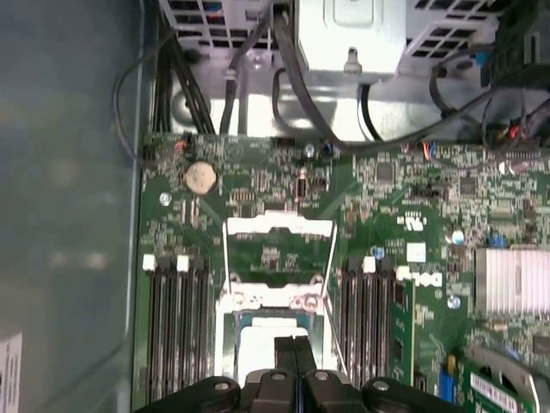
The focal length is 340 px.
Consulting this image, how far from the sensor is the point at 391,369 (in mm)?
218

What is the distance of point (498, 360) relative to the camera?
0.182 m

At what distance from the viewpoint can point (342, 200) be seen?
0.750 ft

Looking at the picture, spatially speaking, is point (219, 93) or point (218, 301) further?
point (219, 93)

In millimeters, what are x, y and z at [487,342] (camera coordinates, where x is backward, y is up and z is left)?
(-227, -89, -144)

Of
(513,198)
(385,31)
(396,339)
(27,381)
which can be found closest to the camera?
(27,381)

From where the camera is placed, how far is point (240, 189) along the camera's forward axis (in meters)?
0.227

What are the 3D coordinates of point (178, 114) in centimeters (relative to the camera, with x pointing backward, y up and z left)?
(-24.4, 6.8, 6.8)

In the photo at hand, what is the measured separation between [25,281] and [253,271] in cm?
12.9

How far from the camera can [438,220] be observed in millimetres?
230

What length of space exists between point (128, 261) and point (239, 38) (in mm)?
161

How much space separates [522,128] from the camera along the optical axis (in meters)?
0.228

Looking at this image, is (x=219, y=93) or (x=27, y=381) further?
(x=219, y=93)

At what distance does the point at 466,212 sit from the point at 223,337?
0.182 m

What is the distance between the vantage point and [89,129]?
161 millimetres

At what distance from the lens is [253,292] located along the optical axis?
0.214 metres

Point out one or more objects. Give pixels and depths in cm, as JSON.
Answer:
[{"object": "case wall", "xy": [60, 190], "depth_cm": 14.0}]

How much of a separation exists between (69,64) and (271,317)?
6.84 inches
